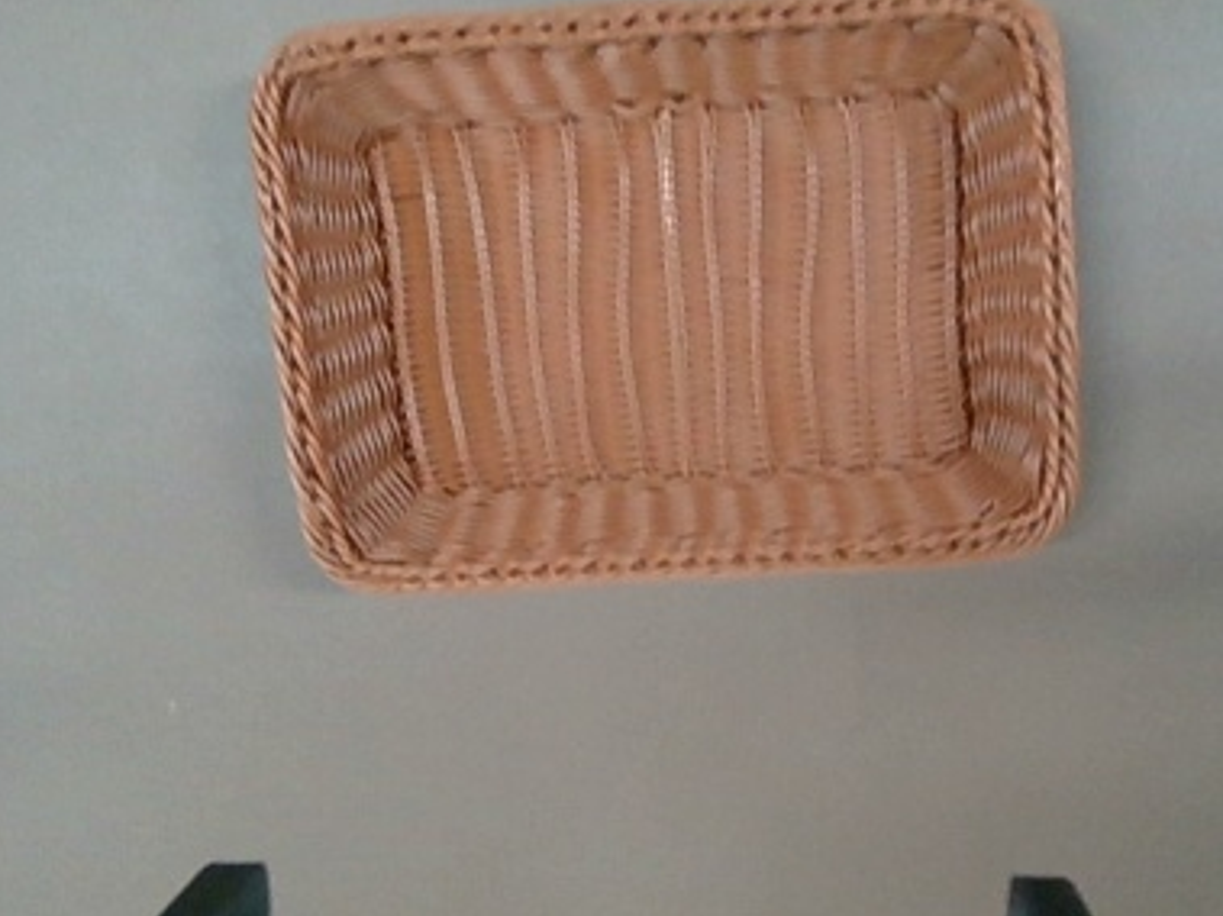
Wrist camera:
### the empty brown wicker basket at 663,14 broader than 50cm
no

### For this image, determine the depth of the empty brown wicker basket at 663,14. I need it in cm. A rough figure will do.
52

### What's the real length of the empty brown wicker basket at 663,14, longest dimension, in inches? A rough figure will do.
14

